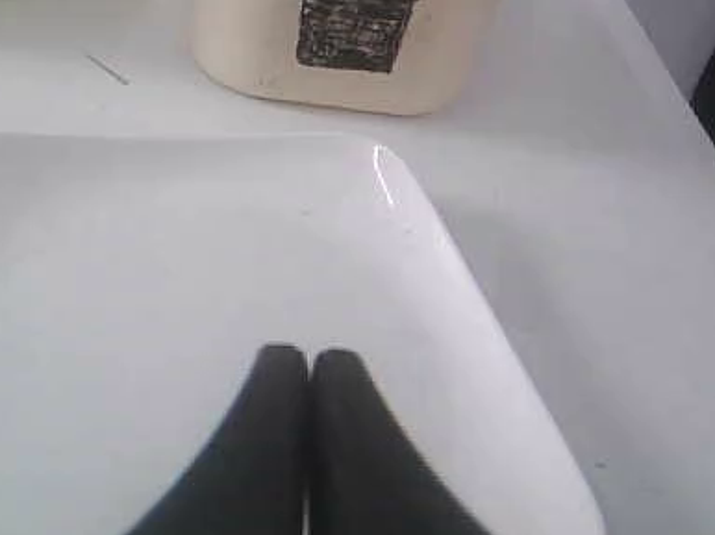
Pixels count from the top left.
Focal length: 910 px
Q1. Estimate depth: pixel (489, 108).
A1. Close to 52.8 cm.

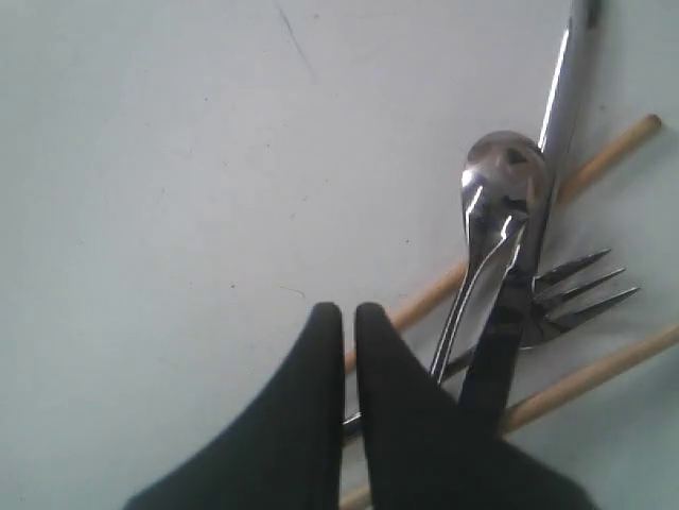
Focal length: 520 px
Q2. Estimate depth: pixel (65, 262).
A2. Close to 25.6 cm.

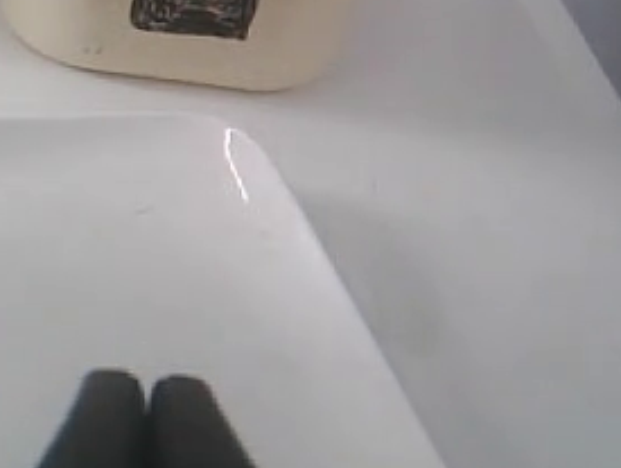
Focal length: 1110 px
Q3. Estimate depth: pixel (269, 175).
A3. Close to 43.1 cm.

